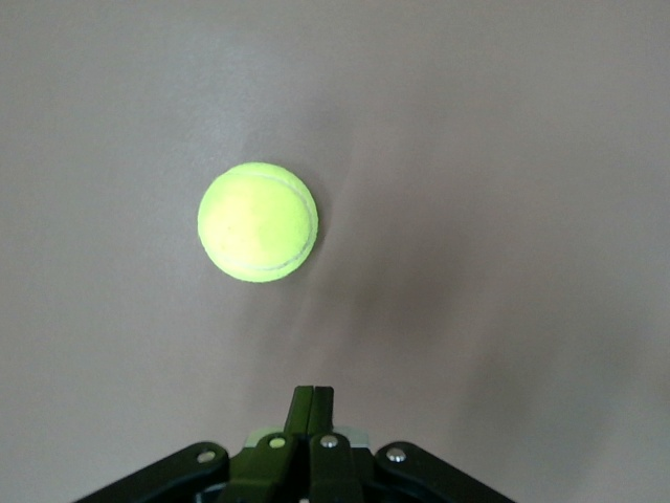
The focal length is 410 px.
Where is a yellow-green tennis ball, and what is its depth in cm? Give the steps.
Location: (257, 214)
Edges: (198, 222), (317, 222)
Size in pixels = 317 - 198 = 119 px
Actual size ≈ 6.1 cm
Distance from the camera = focal length · actual size / size in pixels = 410 · 6.1 / 119 = 21.0 cm
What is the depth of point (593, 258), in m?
0.275
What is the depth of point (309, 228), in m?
0.214
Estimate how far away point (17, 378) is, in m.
0.249
